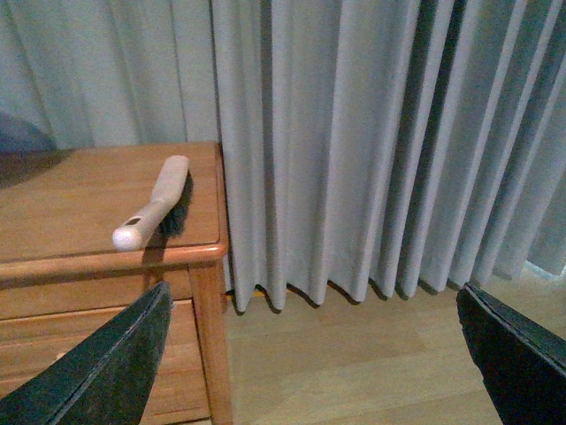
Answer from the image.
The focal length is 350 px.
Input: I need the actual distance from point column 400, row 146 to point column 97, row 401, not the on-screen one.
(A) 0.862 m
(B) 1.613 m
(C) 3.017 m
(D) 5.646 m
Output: (A) 0.862 m
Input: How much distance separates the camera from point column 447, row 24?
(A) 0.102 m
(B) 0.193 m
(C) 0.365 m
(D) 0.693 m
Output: (D) 0.693 m
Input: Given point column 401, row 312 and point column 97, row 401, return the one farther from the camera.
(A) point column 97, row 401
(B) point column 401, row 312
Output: (B) point column 401, row 312
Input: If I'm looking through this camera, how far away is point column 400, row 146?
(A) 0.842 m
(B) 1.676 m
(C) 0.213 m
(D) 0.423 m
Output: (A) 0.842 m
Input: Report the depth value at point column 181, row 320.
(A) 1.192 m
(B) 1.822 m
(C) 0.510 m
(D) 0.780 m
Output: (C) 0.510 m
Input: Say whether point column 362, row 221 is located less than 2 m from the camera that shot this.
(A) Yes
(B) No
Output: (A) Yes
